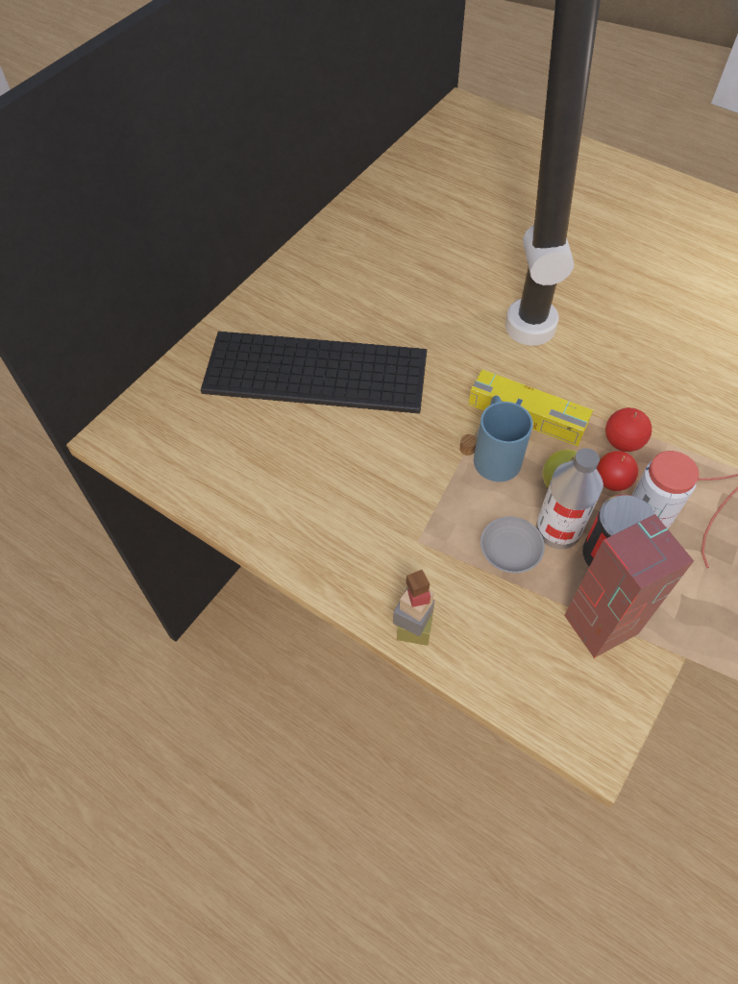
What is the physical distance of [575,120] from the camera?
1.000m

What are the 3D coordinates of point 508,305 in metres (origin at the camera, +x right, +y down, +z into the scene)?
(0.246, -0.329, 1.383)

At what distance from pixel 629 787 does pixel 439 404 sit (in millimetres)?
1038

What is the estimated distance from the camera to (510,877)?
5.407ft

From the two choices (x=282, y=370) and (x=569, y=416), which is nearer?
(x=569, y=416)

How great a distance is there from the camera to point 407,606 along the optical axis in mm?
970

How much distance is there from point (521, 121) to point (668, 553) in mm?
1164

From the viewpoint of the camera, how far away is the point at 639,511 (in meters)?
1.031

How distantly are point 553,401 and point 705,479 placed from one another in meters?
0.256

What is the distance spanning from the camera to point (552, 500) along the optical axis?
41.34 inches

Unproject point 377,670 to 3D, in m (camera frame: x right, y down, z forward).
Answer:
(0.020, 0.429, 1.888)

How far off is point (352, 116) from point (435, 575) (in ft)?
2.923

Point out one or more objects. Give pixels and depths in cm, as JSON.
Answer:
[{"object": "keyboard", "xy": [316, 372], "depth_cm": 128.3}, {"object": "jar", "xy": [668, 484], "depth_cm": 104.1}]

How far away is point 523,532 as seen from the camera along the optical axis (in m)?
1.134

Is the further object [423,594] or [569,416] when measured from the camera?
[569,416]

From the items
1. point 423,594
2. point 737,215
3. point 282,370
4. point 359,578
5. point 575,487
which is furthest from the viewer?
point 737,215

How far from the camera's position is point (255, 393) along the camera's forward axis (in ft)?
4.150

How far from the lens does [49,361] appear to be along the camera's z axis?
111.4 cm
